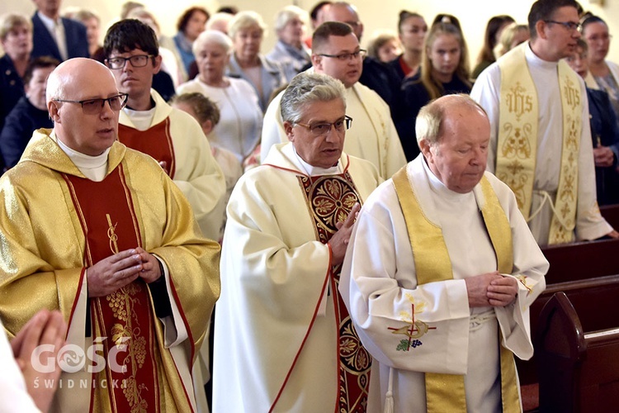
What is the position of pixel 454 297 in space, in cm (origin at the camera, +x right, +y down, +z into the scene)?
(58, 37, 353)

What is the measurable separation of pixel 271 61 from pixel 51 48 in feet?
7.11

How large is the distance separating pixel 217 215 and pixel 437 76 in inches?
94.6

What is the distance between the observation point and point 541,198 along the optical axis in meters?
6.05

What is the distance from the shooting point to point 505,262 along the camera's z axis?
3.72 m

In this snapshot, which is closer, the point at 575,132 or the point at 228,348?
the point at 228,348

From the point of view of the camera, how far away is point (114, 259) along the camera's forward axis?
349cm

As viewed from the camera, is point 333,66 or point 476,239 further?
point 333,66

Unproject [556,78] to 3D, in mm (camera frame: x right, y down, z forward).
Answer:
(1694, -880, 6012)

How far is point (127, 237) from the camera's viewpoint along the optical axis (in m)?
3.72

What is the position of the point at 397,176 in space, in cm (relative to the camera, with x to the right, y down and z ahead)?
(38, -13, 381)

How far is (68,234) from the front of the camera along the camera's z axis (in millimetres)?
3574

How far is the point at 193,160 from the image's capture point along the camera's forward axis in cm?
524

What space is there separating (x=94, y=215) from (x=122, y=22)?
1.65 metres

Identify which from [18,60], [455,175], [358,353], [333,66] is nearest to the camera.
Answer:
[455,175]

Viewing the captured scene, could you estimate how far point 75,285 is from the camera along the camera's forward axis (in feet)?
11.3

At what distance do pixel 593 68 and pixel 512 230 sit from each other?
5143mm

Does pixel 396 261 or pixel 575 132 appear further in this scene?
pixel 575 132

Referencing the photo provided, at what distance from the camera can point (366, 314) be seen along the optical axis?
3596mm

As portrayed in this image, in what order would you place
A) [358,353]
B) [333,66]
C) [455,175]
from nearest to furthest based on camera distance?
[455,175] < [358,353] < [333,66]

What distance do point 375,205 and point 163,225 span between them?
934 millimetres

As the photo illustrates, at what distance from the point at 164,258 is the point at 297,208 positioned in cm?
81

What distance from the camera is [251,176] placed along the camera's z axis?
14.1ft
